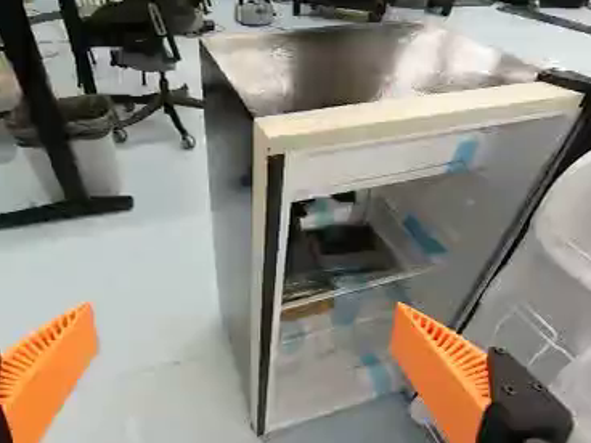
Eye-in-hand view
Q1. At what distance from the camera does the spot at 93,283 appear?
(A) 251.6 centimetres
(B) 118.9 centimetres
(C) 56.2 centimetres
(D) 26.5 centimetres
A1. (B) 118.9 centimetres

Q2. Can you estimate how far the spot at 87,374 is from the spot at 357,134?
(A) 65.3 centimetres
(B) 95.0 centimetres
(C) 138.2 centimetres
A2. (B) 95.0 centimetres

Q3. Tell me the distance from the camera to the spot at 537,426.
(A) 11.9 centimetres
(B) 22.4 centimetres
A3. (A) 11.9 centimetres

Q4. For this image, determine the depth of the spot at 357,134.
(A) 87.2 centimetres
(B) 43.9 centimetres
A4. (B) 43.9 centimetres

Q5. How far is the spot at 119,195 from where the picture was taken?
(A) 229.1 centimetres
(B) 156.9 centimetres
A5. (B) 156.9 centimetres

Q6. how far away is the spot at 183,233 from the camera in this shot
(A) 141.5 centimetres
(B) 304.5 centimetres
(C) 30.5 centimetres
(D) 65.7 centimetres
A6. (A) 141.5 centimetres

